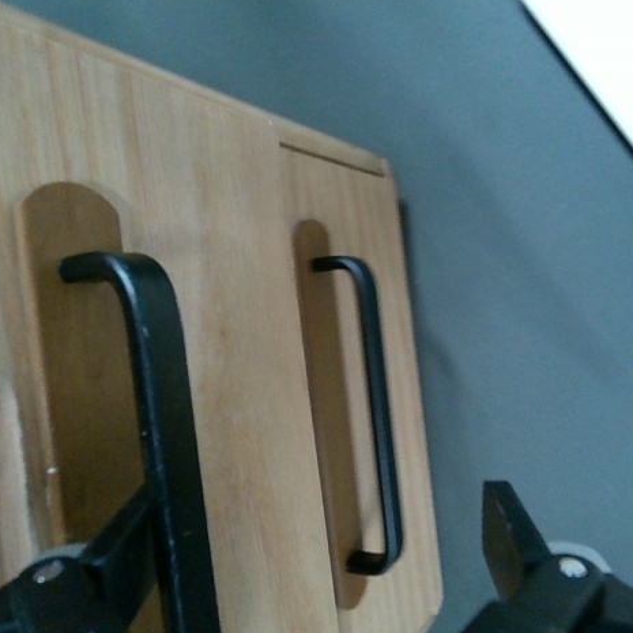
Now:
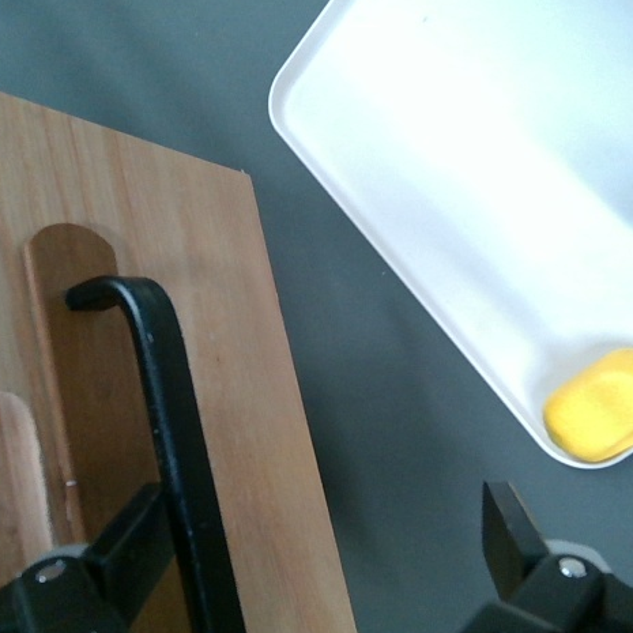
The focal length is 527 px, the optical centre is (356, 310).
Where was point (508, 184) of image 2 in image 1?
out of view
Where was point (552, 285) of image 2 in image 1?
out of view
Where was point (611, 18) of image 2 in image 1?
out of view
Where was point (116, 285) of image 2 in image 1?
moved
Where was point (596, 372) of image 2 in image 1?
out of view
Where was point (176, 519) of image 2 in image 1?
on the gripper
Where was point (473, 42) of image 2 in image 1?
out of view
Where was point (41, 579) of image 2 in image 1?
on the gripper
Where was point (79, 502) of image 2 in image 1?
moved
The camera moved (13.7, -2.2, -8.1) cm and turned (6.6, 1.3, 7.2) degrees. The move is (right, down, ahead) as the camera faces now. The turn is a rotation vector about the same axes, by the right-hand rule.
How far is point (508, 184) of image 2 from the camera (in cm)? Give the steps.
In image 1: out of view, so can't triangulate
Depth ≈ 36.1 cm
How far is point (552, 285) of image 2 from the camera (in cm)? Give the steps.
In image 1: out of view, so can't triangulate
Depth ≈ 35.0 cm
